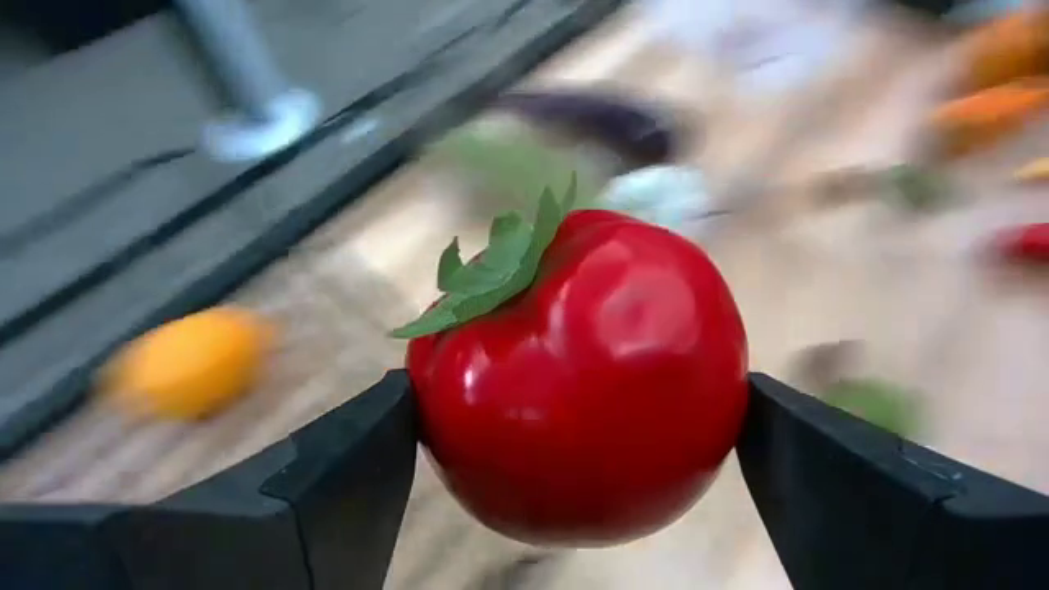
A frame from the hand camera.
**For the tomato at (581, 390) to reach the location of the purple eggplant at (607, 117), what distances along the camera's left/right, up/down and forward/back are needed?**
Right: 2.1 in / up: 6.1 in / forward: 13.0 in.

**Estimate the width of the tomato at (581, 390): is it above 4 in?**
No.

